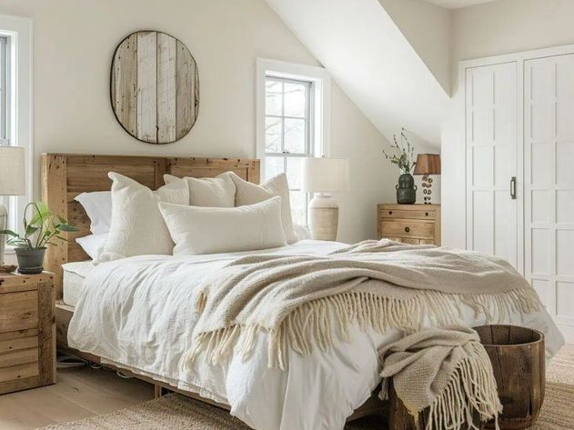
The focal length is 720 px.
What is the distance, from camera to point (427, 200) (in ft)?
20.0

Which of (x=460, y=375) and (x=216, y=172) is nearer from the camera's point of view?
(x=460, y=375)

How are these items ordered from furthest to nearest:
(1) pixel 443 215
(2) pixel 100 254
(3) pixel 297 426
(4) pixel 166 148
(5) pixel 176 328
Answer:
(1) pixel 443 215 → (4) pixel 166 148 → (2) pixel 100 254 → (5) pixel 176 328 → (3) pixel 297 426

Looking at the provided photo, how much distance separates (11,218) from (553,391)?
314 centimetres

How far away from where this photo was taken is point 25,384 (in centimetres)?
362

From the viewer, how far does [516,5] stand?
17.2ft

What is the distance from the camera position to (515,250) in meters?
5.29

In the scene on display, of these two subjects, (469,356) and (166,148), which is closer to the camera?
(469,356)

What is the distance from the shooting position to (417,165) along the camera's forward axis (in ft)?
19.3

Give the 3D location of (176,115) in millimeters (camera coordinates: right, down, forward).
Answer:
(-760, -679, 4891)

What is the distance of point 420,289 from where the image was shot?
9.79 feet

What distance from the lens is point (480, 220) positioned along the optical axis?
217 inches

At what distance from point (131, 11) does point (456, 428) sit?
3.33 metres

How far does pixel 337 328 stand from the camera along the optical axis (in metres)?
2.57

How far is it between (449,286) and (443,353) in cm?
49

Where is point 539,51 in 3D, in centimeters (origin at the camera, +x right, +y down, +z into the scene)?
(179, -116, 508)

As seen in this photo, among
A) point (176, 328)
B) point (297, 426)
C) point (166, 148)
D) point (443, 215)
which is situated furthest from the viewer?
point (443, 215)

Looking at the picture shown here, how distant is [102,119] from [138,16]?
737 millimetres

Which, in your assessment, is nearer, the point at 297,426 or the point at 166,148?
the point at 297,426

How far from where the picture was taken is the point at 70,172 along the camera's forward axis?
4.29m

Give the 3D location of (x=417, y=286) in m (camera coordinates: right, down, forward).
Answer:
(0.54, 0.30, 2.95)

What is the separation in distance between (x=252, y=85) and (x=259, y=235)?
1.59 meters

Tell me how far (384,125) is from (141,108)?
2385mm
